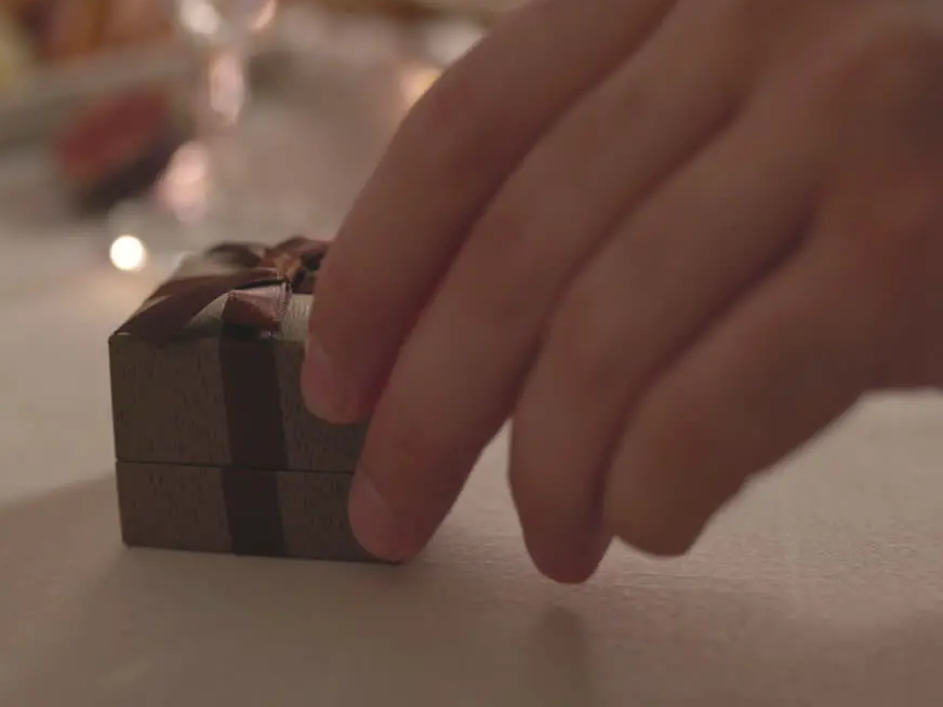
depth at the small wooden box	14 inches
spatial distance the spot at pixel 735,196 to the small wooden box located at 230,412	4 inches
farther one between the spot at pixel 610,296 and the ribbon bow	the ribbon bow
